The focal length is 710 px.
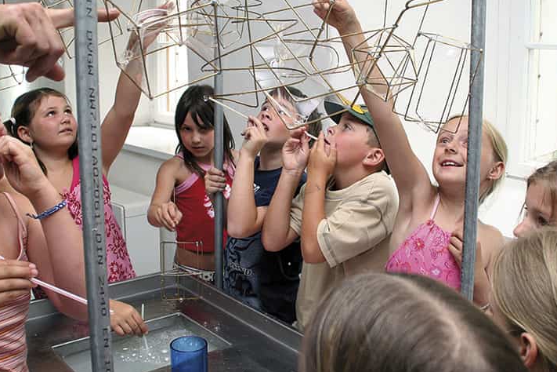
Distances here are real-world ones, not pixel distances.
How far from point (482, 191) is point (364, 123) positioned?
1.07 feet

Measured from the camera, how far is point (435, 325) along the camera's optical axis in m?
0.58

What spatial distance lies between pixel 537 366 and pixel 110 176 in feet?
10.8

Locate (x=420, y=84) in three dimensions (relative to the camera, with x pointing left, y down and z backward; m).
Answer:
(-0.44, -0.32, -2.20)

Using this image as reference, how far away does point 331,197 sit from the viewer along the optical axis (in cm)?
170

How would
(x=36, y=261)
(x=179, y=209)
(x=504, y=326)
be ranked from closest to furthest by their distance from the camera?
(x=504, y=326)
(x=36, y=261)
(x=179, y=209)

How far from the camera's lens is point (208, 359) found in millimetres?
1339

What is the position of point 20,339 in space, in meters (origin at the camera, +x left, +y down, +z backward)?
(0.42, 0.25, -1.15)

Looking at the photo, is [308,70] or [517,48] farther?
[517,48]

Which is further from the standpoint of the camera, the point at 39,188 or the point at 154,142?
the point at 154,142

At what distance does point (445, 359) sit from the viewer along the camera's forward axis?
559mm

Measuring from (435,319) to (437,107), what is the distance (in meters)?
1.81

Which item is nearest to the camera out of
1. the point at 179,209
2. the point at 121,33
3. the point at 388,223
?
the point at 121,33

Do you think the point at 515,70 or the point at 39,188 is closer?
the point at 39,188

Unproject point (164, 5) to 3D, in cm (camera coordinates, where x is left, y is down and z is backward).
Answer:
(16, -26, -101)

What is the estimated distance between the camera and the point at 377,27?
2.15 meters

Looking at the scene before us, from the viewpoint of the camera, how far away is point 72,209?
1783 mm

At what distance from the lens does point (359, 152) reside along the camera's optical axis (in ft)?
5.53

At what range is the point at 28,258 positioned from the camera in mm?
1243

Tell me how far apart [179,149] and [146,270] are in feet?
3.29

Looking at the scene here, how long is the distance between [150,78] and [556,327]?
9.41ft

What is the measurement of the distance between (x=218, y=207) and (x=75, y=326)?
432 mm

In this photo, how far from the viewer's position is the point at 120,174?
376 cm
